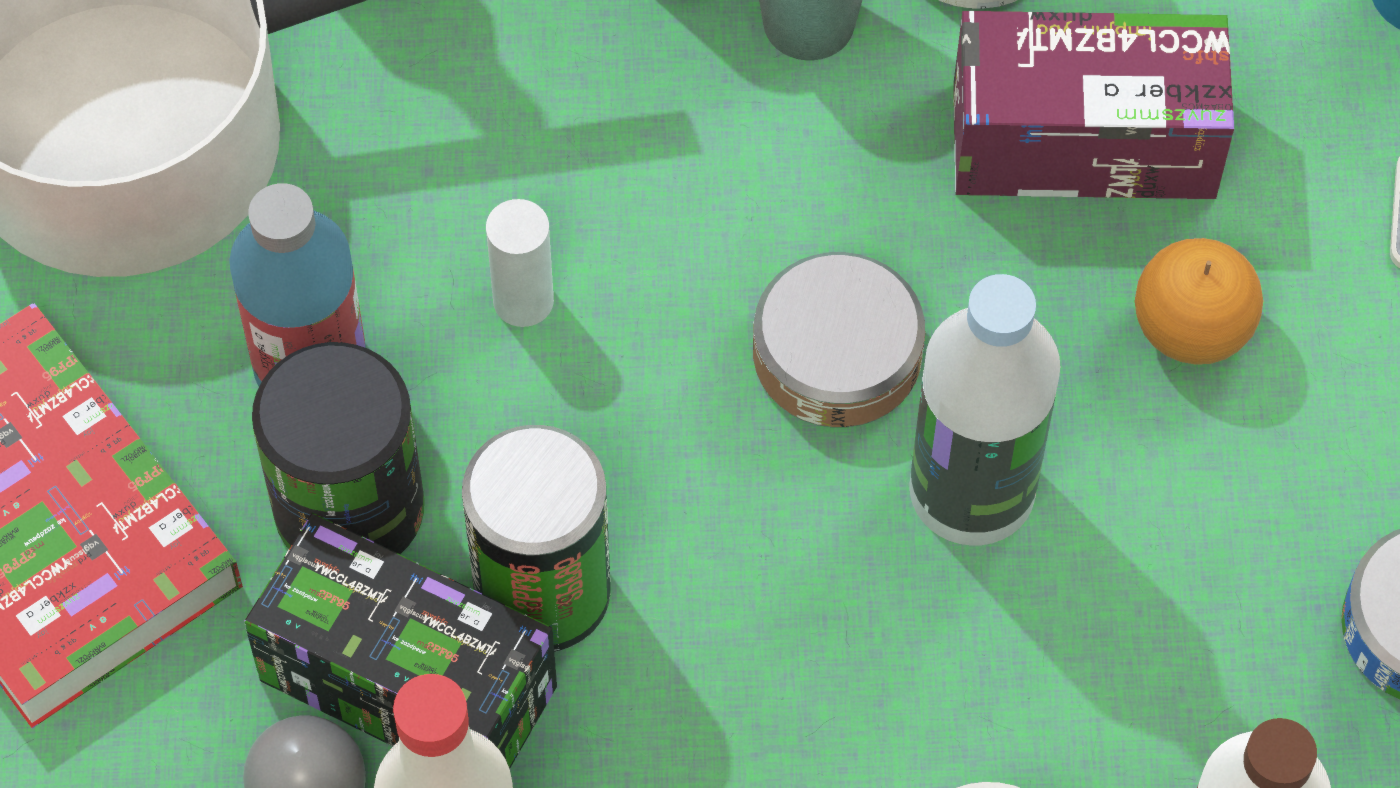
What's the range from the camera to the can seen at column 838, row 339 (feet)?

5.9 feet

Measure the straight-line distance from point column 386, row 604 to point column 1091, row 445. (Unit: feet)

1.2 feet

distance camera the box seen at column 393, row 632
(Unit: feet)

5.6 feet

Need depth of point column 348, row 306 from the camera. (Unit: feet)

5.8 feet

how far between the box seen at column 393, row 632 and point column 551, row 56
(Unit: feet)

1.2 feet

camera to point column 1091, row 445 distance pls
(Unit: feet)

6.0 feet

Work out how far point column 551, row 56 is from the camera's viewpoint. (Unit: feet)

6.3 feet

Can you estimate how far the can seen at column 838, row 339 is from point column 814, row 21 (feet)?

0.6 feet

